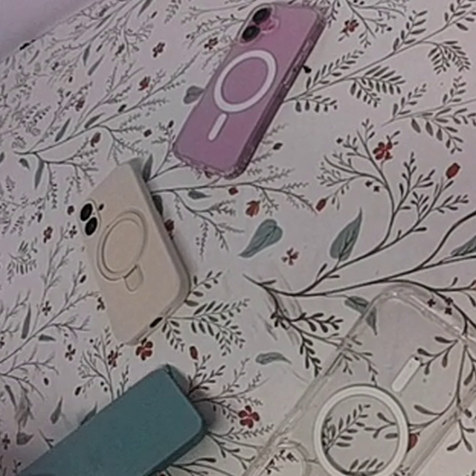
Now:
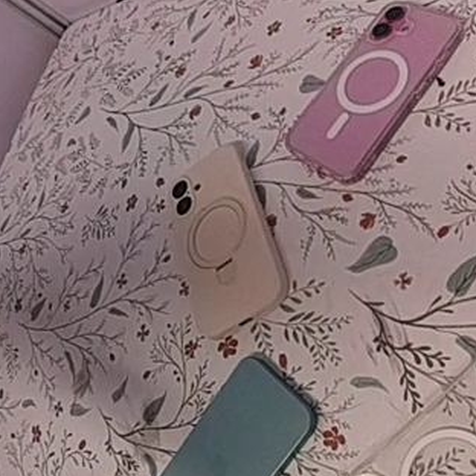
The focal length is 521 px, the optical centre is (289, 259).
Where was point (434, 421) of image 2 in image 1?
[336, 382]
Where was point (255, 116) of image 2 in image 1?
[147, 133]
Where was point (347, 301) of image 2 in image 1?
[242, 285]
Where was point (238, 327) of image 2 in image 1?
[150, 328]
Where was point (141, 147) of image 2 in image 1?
[51, 181]
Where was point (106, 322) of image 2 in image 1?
[37, 350]
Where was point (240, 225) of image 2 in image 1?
[141, 234]
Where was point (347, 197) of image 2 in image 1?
[232, 190]
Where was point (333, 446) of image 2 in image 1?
[249, 424]
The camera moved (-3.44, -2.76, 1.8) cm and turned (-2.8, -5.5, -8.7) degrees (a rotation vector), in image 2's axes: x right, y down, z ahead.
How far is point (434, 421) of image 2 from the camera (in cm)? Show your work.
Match in image 1: (336, 382)
Lens distortion: too large to triangulate
Depth by eye ≈ 26.6 cm
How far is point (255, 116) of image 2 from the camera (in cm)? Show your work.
Match in image 1: (147, 133)
Lens distortion: too large to triangulate
Depth by eye ≈ 42.2 cm
